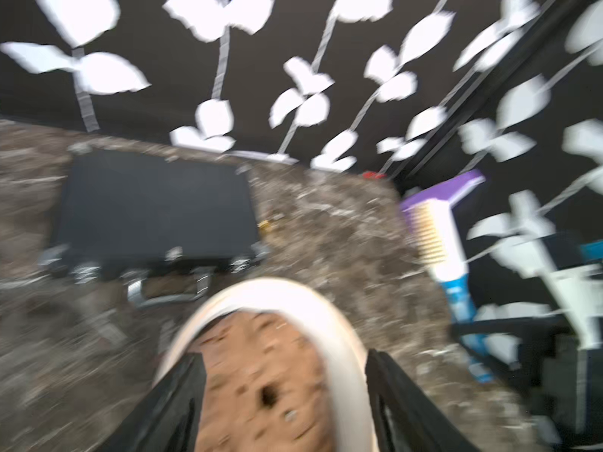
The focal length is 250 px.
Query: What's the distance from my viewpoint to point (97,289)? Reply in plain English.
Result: The camera is 334 mm from point (97,289).
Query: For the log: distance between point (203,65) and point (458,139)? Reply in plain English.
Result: roughly 712 mm
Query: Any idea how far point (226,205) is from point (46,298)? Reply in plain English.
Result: I get 265 mm.
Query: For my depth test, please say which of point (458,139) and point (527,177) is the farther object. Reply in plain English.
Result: My answer is point (458,139).
